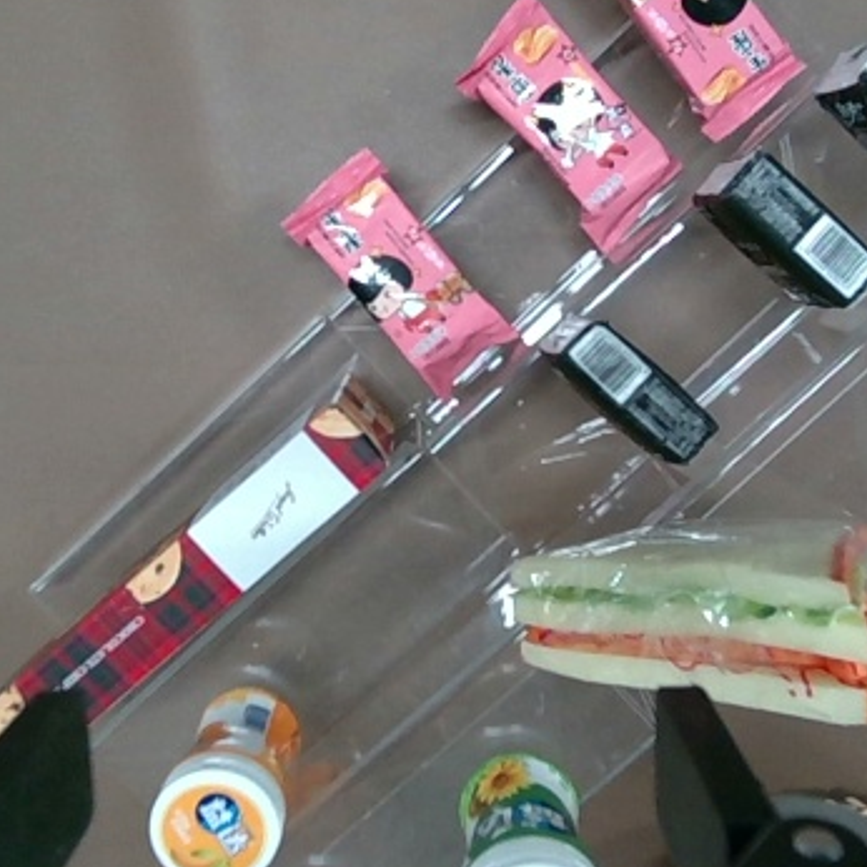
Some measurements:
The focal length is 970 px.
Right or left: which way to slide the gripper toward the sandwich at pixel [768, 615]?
right

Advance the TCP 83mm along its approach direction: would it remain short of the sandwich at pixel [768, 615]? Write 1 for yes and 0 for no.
1

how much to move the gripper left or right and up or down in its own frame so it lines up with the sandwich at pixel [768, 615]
117mm right and 51mm down

